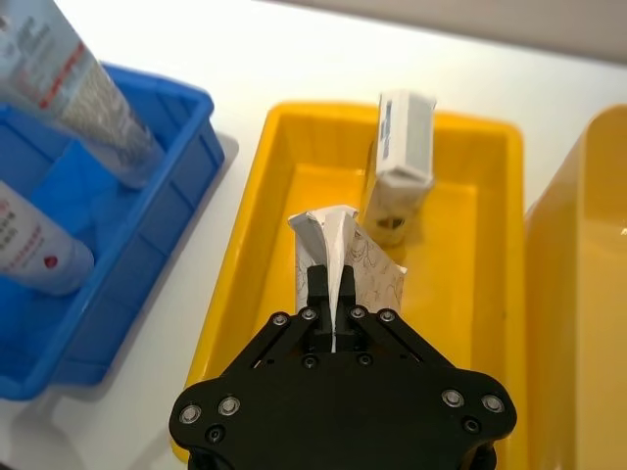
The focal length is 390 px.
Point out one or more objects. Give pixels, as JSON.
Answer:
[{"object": "cream-beige carton", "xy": [344, 254]}]

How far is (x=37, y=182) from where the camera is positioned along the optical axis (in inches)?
14.42

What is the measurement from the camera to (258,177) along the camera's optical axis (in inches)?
10.57

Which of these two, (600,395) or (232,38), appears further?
(232,38)

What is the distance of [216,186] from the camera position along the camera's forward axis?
1.159 feet

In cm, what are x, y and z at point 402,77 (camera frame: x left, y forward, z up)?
(-8.9, 39.0, 16.0)

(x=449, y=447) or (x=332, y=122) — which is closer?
(x=449, y=447)

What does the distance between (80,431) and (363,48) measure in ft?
1.413

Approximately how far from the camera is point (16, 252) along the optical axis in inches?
9.95

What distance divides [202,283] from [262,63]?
249 mm

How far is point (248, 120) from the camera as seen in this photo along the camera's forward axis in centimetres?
38.3

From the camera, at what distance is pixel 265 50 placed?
16.64 inches

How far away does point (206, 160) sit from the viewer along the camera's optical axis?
333 mm

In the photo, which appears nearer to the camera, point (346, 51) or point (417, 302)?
point (417, 302)

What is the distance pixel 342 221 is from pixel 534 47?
361 millimetres

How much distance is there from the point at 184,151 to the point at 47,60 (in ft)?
0.317

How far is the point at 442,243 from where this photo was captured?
0.309 m

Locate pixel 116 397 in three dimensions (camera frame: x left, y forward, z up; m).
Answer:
(0.148, 0.285, -0.121)
